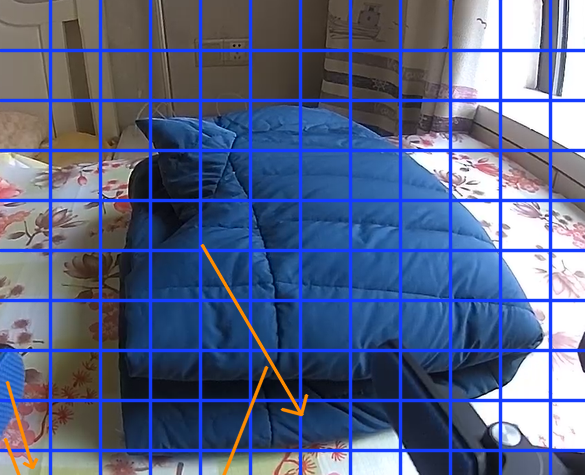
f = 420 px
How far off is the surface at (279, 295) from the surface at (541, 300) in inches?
Around 11.6 inches
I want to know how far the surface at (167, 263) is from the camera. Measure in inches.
Around 7.8 inches
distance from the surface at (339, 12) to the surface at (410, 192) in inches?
Around 35.1 inches
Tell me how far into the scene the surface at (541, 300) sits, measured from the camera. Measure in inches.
Around 13.8 inches
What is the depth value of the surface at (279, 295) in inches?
Around 7.5 inches
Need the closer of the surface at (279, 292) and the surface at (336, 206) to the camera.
The surface at (279, 292)
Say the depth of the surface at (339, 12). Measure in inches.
Around 38.7 inches
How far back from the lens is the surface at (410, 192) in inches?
Around 10.9 inches
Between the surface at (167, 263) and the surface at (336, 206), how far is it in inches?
Around 4.0 inches
